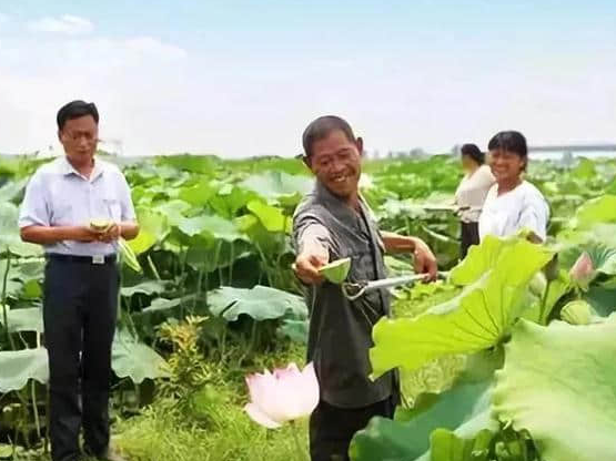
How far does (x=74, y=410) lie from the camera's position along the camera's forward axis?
8.20 feet

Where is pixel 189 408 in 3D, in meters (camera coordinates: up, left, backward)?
(-0.55, 0.36, -3.00)

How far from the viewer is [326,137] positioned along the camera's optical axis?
151 centimetres

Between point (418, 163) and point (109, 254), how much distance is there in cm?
1023

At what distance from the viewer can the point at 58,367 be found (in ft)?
7.99

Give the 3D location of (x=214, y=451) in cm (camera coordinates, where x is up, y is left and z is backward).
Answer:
(-62, 26, -272)

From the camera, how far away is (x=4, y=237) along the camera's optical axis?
10.7 feet

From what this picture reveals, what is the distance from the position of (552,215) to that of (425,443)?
551 cm

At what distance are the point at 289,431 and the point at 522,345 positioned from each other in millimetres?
1911

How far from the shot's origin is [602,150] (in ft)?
37.2

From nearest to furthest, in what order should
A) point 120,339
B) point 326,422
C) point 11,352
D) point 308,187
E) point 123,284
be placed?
point 326,422 < point 11,352 < point 120,339 < point 123,284 < point 308,187

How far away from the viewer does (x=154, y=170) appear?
8181mm

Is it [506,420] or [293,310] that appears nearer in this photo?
[506,420]

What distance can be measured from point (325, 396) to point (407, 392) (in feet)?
3.65

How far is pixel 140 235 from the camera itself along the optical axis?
10.7ft

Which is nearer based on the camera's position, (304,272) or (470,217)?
(304,272)

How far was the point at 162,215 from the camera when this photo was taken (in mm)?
3788

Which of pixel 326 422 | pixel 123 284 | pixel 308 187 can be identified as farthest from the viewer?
pixel 308 187

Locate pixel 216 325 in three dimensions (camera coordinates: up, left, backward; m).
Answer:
(-0.35, 0.34, -3.63)

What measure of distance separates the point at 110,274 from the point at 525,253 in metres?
1.63

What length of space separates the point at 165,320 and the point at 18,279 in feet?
2.23

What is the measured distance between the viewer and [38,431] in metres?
2.87

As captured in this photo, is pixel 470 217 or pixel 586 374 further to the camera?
pixel 470 217
